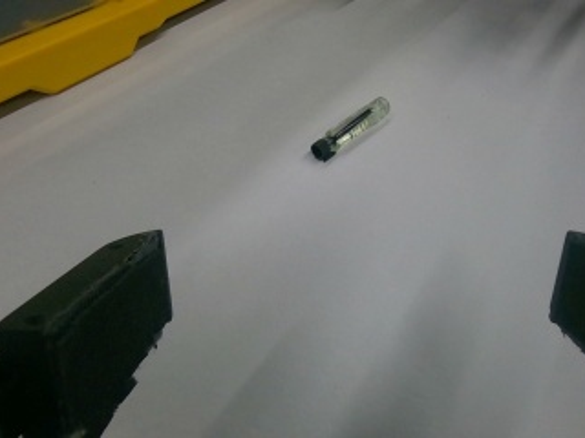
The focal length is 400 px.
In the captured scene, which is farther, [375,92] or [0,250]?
[375,92]

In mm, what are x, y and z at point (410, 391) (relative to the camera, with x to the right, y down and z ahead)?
(39, 57, 127)

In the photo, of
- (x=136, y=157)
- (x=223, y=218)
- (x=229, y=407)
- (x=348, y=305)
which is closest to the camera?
(x=229, y=407)

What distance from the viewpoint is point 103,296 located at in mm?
68

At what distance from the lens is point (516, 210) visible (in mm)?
173

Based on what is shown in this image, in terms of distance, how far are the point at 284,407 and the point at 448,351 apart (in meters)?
0.059

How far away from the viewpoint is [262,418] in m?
0.123

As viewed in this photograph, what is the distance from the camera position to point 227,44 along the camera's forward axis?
0.818ft

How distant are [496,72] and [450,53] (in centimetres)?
3.1

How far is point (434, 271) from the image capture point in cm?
15.4

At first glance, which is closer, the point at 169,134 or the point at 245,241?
the point at 245,241

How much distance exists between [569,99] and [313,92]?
154 millimetres

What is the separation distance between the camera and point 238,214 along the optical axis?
0.558 feet

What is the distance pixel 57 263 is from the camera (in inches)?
6.12

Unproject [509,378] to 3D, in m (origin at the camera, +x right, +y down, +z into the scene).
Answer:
(0.074, 0.055, 0.129)

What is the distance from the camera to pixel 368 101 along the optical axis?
21.8 cm

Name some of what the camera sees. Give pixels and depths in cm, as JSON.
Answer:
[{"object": "vial", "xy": [351, 128], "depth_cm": 19.2}]

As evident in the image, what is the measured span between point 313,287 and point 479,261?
0.069 meters
